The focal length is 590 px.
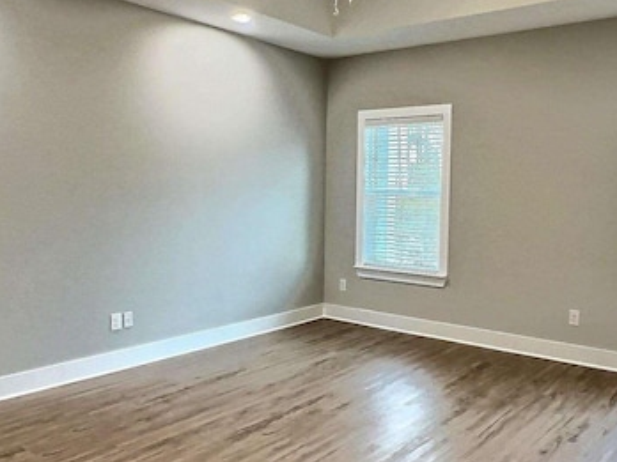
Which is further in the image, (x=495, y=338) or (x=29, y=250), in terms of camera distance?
(x=495, y=338)

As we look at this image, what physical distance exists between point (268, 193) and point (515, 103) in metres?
2.34

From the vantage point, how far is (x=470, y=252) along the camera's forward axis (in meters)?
5.03

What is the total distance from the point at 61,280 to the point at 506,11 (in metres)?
3.64

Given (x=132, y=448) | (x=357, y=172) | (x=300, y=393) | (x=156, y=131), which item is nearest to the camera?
(x=132, y=448)

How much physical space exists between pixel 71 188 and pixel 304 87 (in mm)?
2502

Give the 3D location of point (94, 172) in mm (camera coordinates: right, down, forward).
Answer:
(-1461, -409, 4285)

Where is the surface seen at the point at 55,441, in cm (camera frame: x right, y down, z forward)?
(-131, 111, 329)

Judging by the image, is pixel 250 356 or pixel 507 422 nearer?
pixel 507 422

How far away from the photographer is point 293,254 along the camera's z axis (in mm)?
5820

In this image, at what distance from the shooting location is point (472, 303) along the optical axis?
504 cm

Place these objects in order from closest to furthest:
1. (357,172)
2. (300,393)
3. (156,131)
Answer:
(300,393) → (156,131) → (357,172)

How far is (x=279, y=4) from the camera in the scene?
4666 mm

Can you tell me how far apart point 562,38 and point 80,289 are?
405cm

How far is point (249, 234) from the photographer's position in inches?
211

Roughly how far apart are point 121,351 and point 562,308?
11.2 feet

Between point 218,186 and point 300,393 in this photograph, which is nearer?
point 300,393

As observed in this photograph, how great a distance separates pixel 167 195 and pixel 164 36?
1212 millimetres

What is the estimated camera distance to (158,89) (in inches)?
181

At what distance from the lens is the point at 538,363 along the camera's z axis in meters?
4.47

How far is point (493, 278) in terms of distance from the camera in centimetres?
490

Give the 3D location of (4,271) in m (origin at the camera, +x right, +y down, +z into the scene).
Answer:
(-1.86, 0.25, 3.90)

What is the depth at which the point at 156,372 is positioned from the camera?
4.44 meters
